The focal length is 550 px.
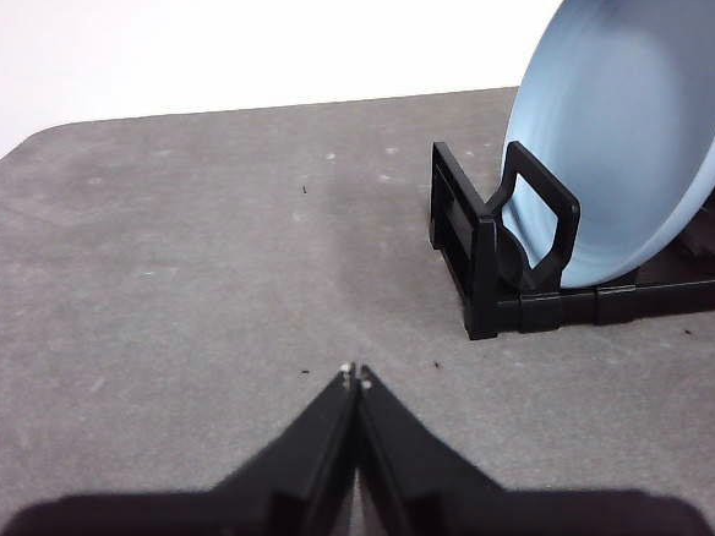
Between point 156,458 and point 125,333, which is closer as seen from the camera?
point 156,458

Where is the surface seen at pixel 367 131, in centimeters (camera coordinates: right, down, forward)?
(1.2, -15.7, 64.0)

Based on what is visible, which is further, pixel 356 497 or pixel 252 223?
pixel 252 223

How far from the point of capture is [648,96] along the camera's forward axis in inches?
12.33

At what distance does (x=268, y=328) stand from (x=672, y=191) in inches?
9.16

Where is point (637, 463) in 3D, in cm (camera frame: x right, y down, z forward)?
(12.4, 8.6, 24.7)

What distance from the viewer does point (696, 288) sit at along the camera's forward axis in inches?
12.79

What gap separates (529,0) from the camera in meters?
0.717

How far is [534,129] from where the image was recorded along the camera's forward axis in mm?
405

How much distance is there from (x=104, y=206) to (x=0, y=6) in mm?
354

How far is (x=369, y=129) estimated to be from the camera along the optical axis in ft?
2.113

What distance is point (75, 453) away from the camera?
0.882 feet

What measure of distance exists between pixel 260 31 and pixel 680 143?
56.2 centimetres

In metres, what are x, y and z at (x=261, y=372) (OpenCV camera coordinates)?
(-0.054, 0.059, 0.310)

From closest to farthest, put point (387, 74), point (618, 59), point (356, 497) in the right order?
point (356, 497) < point (618, 59) < point (387, 74)

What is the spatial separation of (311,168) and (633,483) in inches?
16.06

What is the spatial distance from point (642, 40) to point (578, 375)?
0.196m

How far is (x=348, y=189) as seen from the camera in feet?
1.676

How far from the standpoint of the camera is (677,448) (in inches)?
9.90

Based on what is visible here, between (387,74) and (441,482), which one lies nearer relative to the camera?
(441,482)

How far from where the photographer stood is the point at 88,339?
0.343 m

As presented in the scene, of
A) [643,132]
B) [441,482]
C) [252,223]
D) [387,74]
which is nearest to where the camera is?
[441,482]

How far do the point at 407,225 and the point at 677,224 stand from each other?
217mm
